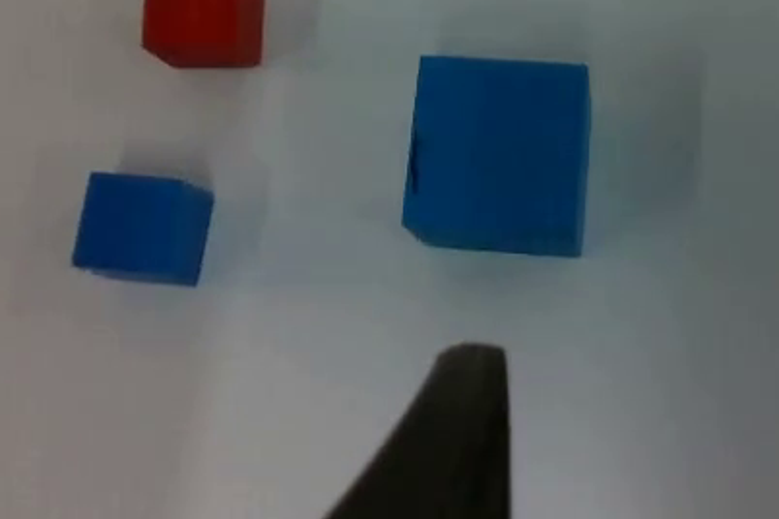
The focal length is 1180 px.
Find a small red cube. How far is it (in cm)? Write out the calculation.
Pixel: (202, 0)
Edge pixels: (144, 11), (262, 11)
Size in the image = 262 - 144 = 118 px
True size ≈ 3.7 cm
Distance = focal length · true size / size in the image = 1180 · 3.7 / 118 = 37.0 cm
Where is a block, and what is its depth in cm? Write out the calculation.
Pixel: (500, 126)
Edge pixels: (491, 251), (503, 60)
Size in the image = √((503 - 491)² + (251 - 60)²) = 191 px
True size ≈ 5.5 cm
Distance = focal length · true size / size in the image = 1180 · 5.5 / 191 = 34.0 cm
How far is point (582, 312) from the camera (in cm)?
36.1
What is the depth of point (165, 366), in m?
0.361
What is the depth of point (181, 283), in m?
0.363
